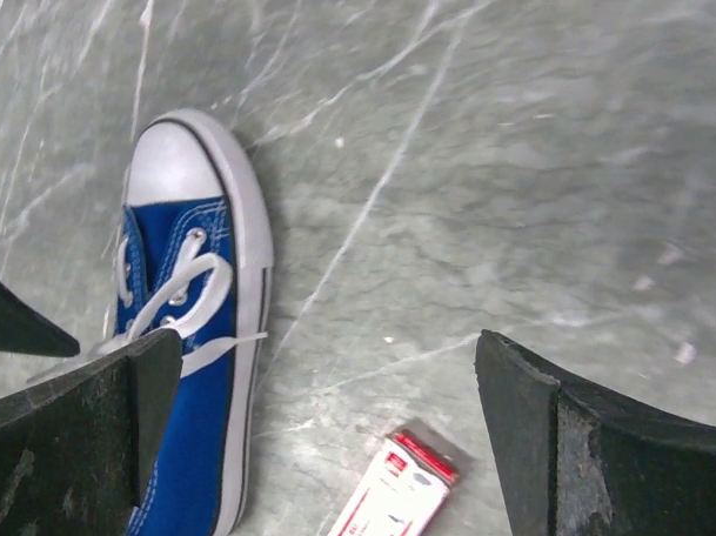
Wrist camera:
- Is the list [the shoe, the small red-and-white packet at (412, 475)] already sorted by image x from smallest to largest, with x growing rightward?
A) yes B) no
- A)
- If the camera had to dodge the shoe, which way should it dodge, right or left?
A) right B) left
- A)
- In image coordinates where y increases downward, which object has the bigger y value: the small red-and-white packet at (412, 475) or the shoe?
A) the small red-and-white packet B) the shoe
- A)
